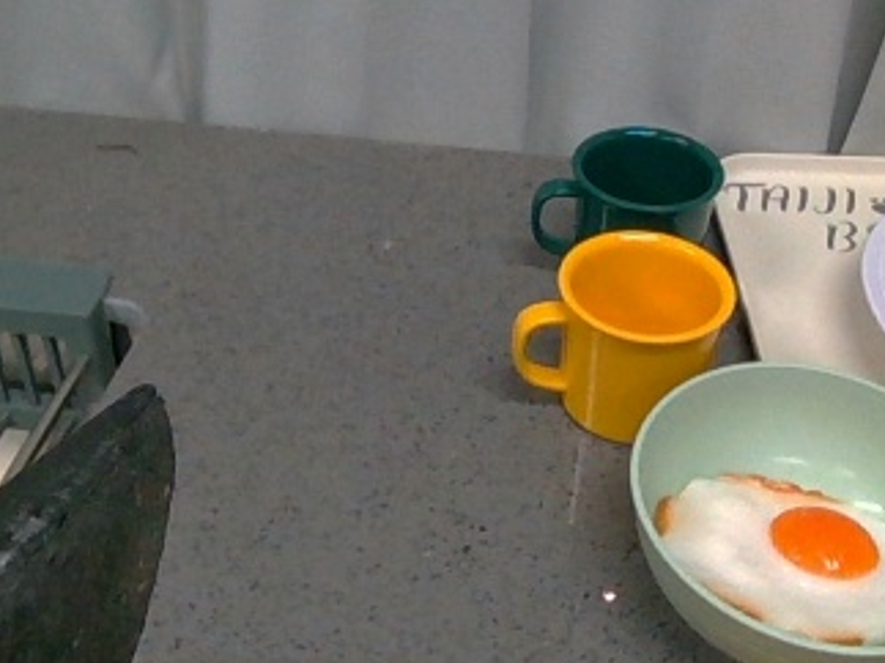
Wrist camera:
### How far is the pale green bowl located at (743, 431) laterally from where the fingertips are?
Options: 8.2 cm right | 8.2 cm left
8.2 cm right

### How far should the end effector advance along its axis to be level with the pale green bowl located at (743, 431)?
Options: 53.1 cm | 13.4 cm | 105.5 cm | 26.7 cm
26.7 cm

